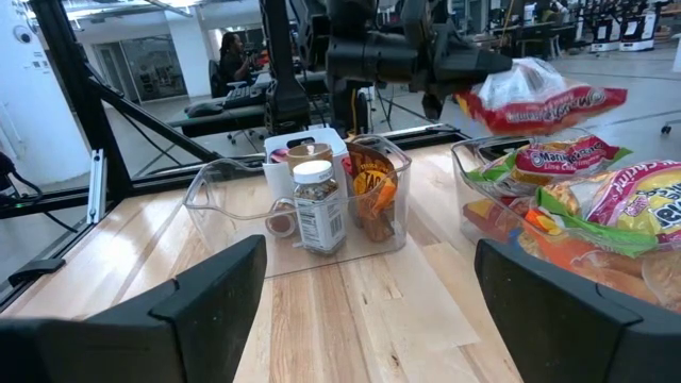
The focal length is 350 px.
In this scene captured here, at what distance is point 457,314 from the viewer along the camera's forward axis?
31.3 cm

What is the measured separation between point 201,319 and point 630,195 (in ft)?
0.949

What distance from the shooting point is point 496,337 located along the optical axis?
283 mm

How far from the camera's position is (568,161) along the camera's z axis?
1.118 feet

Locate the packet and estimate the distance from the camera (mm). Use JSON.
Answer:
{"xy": [537, 101], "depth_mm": 313}

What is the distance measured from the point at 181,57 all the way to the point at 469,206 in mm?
5278

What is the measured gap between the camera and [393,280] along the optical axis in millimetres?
368

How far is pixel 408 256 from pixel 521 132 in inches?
7.07

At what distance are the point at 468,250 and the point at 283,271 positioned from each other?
0.218m

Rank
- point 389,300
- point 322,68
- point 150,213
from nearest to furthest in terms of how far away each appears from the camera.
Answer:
point 389,300 → point 322,68 → point 150,213

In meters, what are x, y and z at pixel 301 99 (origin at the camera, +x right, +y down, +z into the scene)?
(-0.078, -0.186, 0.679)

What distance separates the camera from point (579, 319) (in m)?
0.066

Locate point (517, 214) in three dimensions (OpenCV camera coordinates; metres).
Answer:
(0.172, 0.020, 0.335)

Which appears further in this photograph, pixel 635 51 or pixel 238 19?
pixel 635 51

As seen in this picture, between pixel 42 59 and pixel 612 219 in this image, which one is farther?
pixel 42 59

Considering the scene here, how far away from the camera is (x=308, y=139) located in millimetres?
690

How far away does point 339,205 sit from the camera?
1.272 ft

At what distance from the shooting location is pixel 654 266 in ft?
0.750
